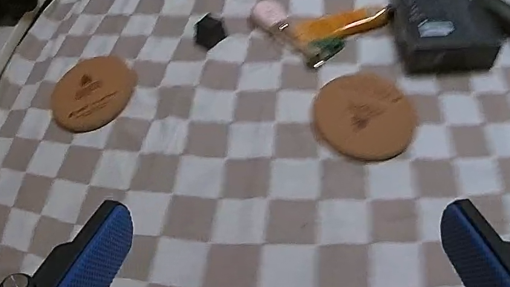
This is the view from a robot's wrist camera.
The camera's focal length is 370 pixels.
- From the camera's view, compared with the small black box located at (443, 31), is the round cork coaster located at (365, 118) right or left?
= left
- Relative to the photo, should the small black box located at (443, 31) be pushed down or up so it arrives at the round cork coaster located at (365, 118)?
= down
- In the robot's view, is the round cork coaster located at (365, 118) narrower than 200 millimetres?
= Yep
